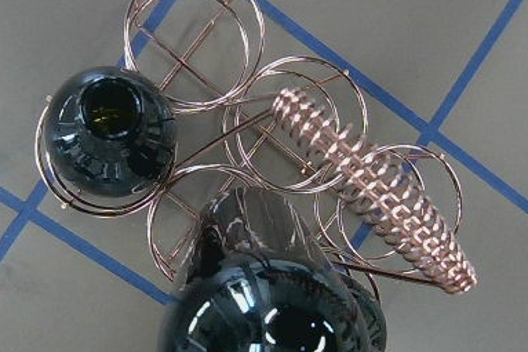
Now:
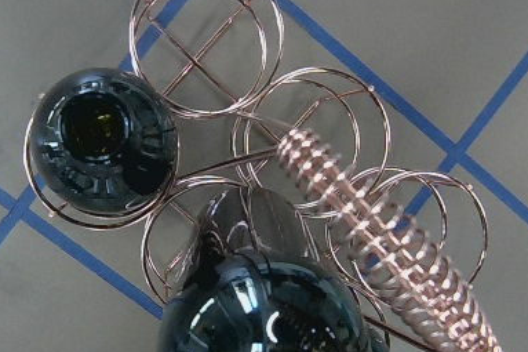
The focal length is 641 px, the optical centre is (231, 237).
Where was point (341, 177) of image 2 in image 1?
[325, 124]
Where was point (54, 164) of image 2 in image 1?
[68, 155]
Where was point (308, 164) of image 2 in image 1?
[297, 117]
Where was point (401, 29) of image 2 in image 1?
[370, 21]
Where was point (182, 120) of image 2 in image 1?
[176, 114]
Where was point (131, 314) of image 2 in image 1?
[139, 302]
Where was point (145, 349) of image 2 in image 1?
[154, 335]
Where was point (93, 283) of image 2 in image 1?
[101, 276]
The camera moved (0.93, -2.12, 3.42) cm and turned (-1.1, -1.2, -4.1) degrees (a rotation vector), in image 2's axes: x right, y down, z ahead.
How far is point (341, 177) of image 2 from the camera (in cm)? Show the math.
In image 1: (325, 124)
Lens distortion: small
With the camera's turn undone = (325, 124) rotated by (1.1, 1.2, 4.1) degrees = (347, 118)
Parallax in y = 118 - 177 = -59 px
Pixels from centre = 118 - 237 = -119 px
Depth = (focal length · move down - pixels from centre · move ahead) / parallax = (641 · (-2.12) - (-119) · 3.42) / (-59) = (-1358.92 - (-406.98)) / (-59) = -951.94 / (-59) = 16.1 cm
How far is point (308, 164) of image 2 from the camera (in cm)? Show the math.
In image 1: (297, 117)
Lens distortion: small
With the camera's turn undone = (297, 117) rotated by (1.1, 1.2, 4.1) degrees = (320, 109)
Parallax in y = 109 - 164 = -55 px
Pixels from centre = 109 - 237 = -128 px
Depth = (focal length · move down - pixels from centre · move ahead) / parallax = (641 · (-2.12) - (-128) · 3.42) / (-55) = (-1358.92 - (-437.76)) / (-55) = -921.16 / (-55) = 16.7 cm
